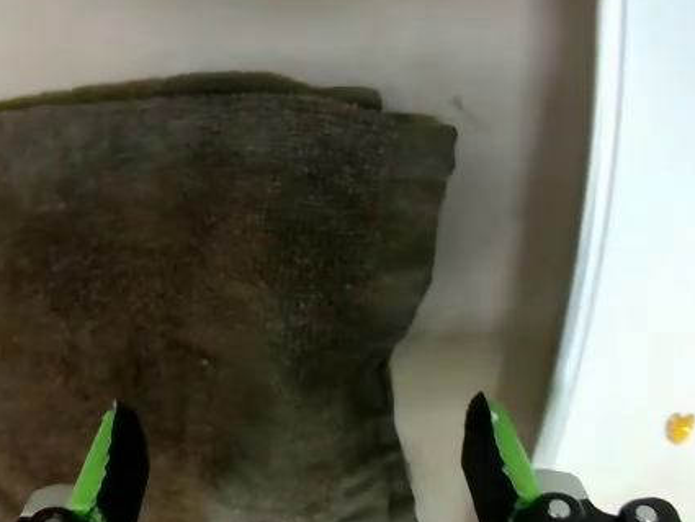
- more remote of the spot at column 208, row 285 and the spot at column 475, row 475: the spot at column 208, row 285
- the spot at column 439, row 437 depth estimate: 18 centimeters
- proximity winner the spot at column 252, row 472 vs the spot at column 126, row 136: the spot at column 126, row 136
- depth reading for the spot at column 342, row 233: 14 centimeters
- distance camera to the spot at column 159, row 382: 16 centimeters
